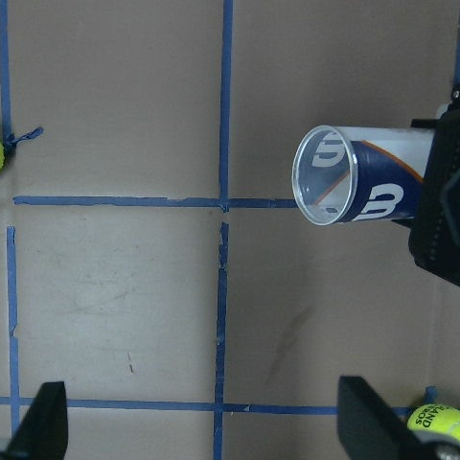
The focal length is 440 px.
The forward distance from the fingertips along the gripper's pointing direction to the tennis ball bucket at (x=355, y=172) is 16 cm.
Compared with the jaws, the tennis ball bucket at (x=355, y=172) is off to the right.
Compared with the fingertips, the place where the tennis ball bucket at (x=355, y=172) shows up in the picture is higher.
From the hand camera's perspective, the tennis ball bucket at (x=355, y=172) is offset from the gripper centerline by 8 cm up.
